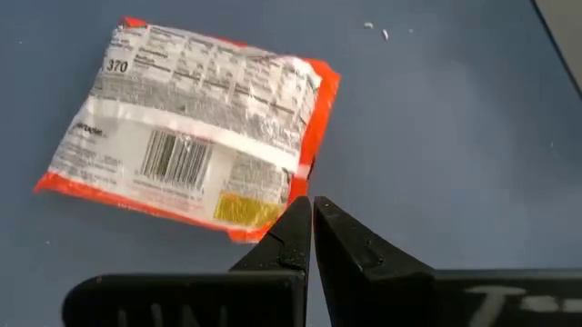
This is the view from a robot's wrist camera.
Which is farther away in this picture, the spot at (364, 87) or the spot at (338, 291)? the spot at (364, 87)
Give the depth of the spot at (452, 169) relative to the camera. 20.8 centimetres
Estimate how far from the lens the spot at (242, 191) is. 14.2 centimetres
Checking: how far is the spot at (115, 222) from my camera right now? 16.9 centimetres
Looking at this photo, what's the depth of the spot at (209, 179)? 14.0 centimetres
